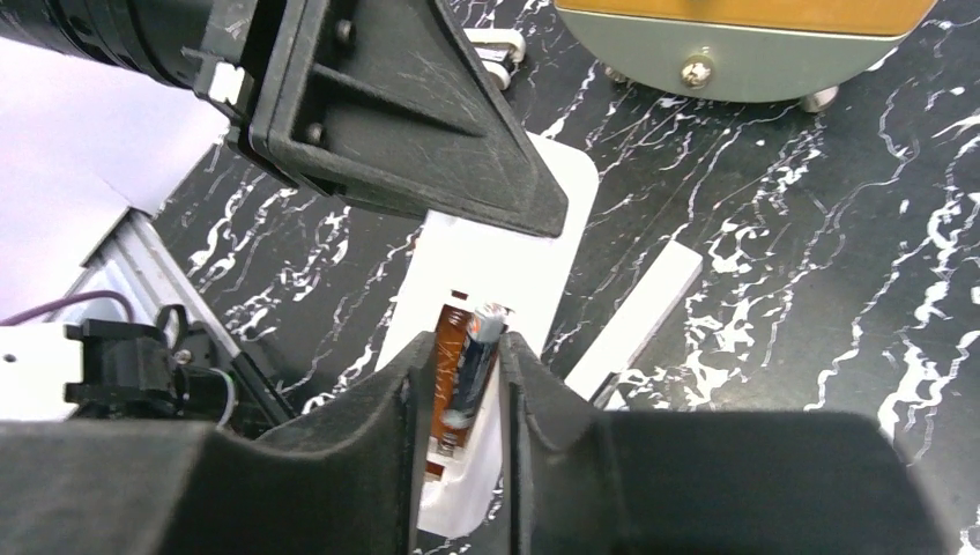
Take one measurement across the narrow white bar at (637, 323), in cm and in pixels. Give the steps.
Actual size ≈ 2.8 cm
Opposite edges: (619, 309), (652, 334)
Apparent size = √((652 − 619)² + (334 − 309)²) = 41 px
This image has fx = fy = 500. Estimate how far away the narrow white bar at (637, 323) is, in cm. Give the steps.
Depth = focal length × actual size ÷ apparent size = 500 × 2.8 ÷ 41 = 34.1 cm
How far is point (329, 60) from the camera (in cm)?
13.3
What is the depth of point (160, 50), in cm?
14.6
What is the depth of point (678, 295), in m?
0.350
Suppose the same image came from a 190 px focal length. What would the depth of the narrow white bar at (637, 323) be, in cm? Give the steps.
Depth = focal length × actual size ÷ apparent size = 190 × 2.8 ÷ 41 = 13.0 cm
